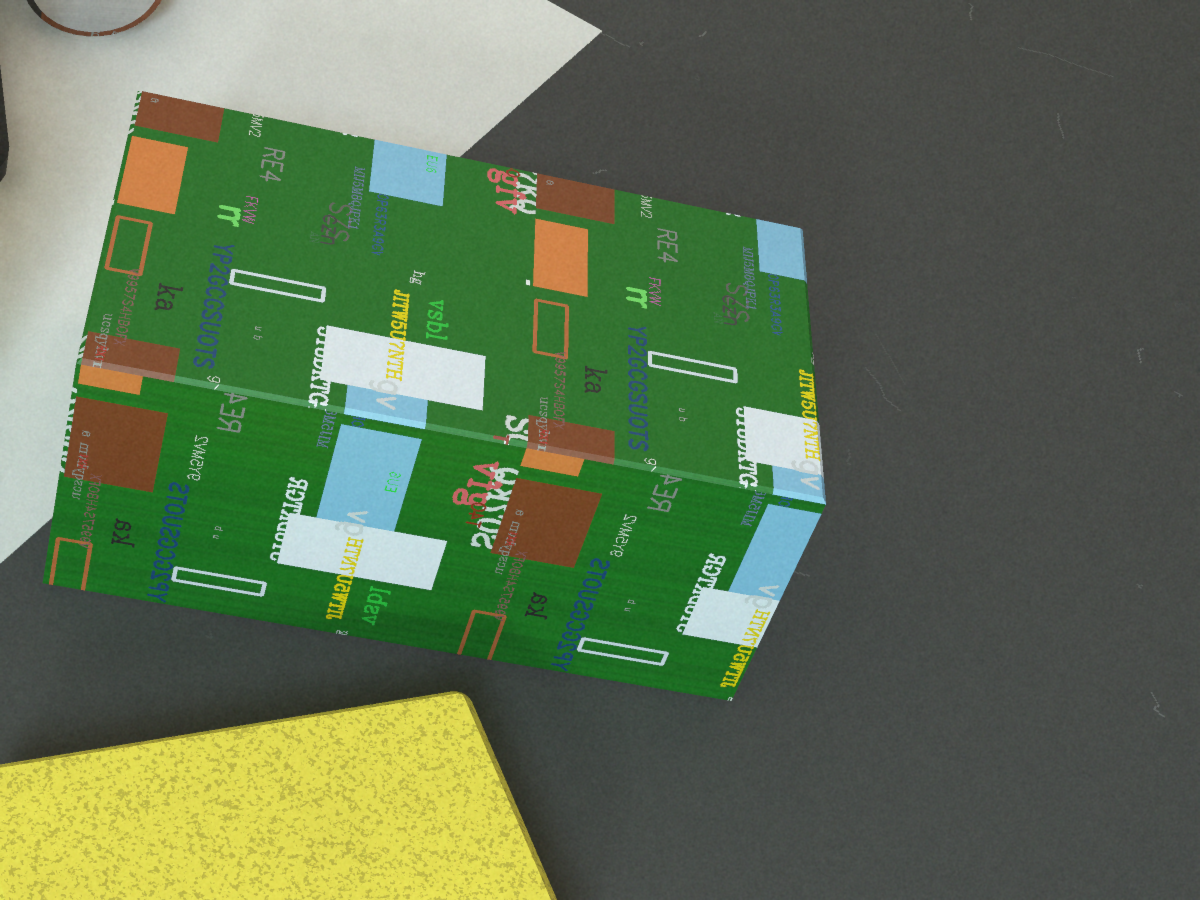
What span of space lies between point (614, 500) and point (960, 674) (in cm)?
10.2

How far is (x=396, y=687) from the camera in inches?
17.95

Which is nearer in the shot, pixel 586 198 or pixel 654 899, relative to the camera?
pixel 654 899

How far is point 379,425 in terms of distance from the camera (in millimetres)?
420

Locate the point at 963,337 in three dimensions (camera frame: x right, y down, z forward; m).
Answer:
(0.086, -0.027, 0.572)

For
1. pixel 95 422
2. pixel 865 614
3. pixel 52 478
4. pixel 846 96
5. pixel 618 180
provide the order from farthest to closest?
pixel 846 96 → pixel 618 180 → pixel 865 614 → pixel 52 478 → pixel 95 422

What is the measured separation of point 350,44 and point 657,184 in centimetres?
8.2

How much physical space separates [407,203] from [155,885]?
0.478 ft

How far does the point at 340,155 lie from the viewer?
0.465m

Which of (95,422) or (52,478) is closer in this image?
(95,422)

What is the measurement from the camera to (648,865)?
1.452ft

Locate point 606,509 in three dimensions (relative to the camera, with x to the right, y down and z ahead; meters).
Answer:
(0.001, 0.011, 0.435)

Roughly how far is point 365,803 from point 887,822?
0.382ft

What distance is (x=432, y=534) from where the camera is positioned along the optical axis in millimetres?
440

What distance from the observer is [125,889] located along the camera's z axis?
37.3 cm

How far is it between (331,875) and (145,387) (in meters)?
0.090

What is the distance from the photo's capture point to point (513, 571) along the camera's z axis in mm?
447

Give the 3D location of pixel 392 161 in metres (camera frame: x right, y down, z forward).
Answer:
(-0.040, -0.056, 0.467)

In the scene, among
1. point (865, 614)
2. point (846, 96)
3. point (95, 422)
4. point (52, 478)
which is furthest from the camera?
point (846, 96)

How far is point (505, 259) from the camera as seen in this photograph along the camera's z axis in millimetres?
456

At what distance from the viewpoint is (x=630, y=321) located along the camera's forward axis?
1.487 feet
